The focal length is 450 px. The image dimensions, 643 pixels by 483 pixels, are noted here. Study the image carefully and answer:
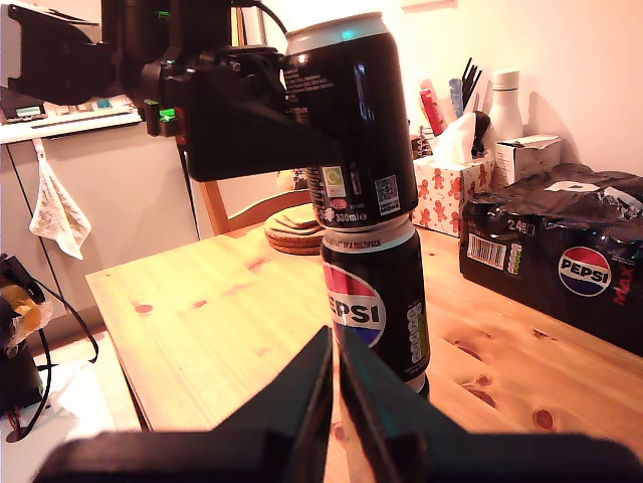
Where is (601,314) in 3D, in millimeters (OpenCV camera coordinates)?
(301, 77, 504)

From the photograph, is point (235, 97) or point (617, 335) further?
point (617, 335)

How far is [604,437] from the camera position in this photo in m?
0.393

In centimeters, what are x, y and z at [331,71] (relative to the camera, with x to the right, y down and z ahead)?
(0.1, -8.5, 22.7)

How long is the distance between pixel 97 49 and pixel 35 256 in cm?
179.6

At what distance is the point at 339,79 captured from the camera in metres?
0.227

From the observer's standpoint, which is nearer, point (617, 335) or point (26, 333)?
point (26, 333)

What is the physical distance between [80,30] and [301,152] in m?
0.204

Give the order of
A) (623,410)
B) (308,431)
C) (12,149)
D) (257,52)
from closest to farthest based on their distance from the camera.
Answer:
(308,431), (257,52), (623,410), (12,149)

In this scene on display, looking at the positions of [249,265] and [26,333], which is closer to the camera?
[26,333]

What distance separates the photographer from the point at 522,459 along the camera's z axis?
0.174 feet

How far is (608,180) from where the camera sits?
64.6 centimetres

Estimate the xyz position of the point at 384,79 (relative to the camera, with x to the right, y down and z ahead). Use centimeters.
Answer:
(2.8, -8.4, 23.3)

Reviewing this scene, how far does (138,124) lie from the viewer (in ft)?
6.106

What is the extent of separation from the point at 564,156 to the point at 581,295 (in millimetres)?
344

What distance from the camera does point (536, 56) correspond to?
754 millimetres

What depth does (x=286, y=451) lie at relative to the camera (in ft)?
0.221

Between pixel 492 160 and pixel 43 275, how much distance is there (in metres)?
1.778

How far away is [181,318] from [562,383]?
48.3 centimetres

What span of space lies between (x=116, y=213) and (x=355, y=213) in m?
1.881

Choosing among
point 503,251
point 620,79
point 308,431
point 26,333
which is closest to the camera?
point 308,431

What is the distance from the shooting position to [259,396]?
0.295ft

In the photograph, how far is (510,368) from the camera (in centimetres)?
48.4
